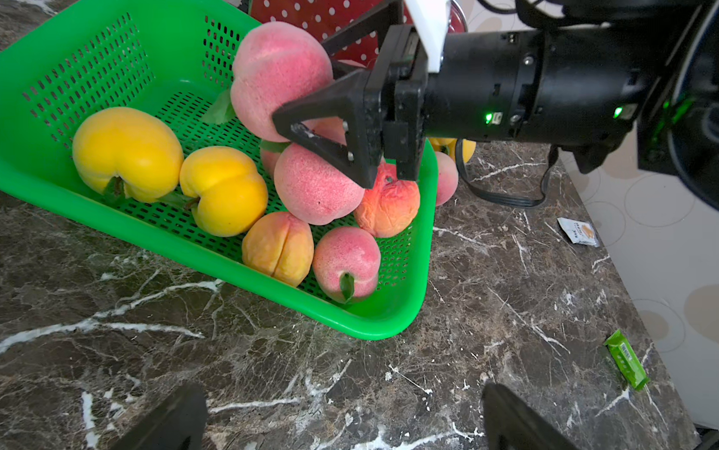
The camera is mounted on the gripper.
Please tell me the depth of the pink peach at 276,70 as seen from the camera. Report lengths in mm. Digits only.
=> 190
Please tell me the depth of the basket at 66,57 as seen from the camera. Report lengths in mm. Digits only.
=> 225
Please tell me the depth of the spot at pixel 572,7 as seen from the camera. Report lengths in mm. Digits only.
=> 140
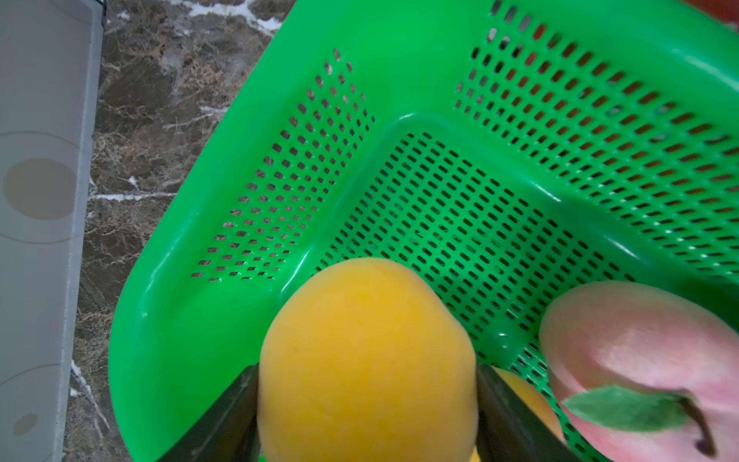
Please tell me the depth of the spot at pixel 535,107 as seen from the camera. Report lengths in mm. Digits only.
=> 139
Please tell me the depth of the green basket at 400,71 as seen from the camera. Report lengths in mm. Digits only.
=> 152
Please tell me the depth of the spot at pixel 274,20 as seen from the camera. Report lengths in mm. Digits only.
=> 216
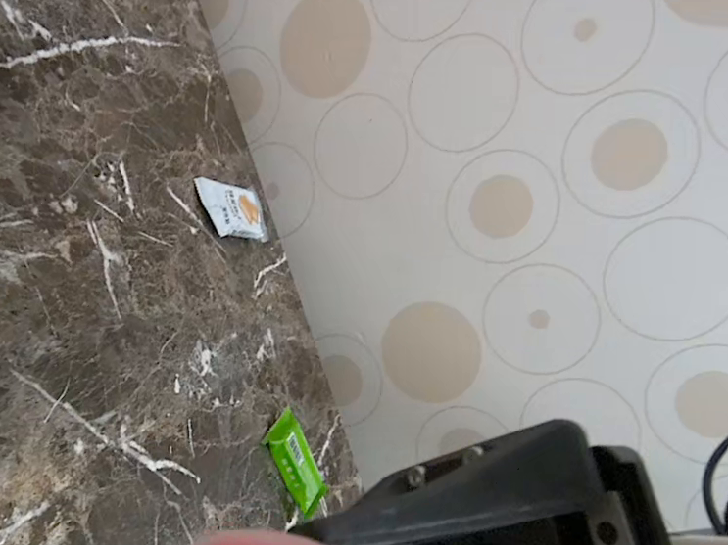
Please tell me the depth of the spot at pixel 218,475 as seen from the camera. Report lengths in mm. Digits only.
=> 489
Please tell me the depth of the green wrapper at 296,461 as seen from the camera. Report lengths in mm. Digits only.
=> 572
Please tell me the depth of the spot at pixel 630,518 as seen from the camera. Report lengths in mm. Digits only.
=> 198
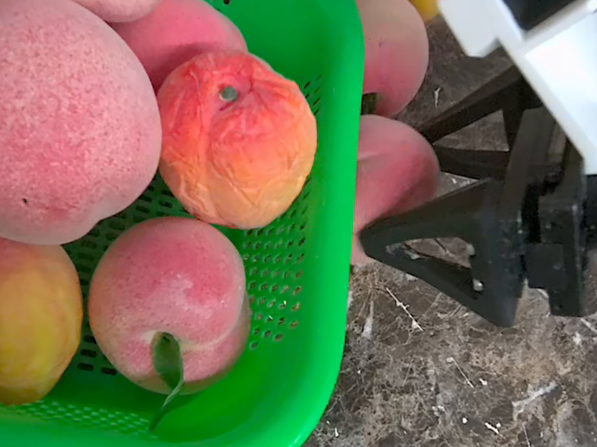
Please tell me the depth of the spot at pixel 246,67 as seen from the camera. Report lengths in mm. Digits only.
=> 240
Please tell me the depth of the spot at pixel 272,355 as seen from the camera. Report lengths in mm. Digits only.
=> 235
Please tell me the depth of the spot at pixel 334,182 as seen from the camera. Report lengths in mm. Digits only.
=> 254
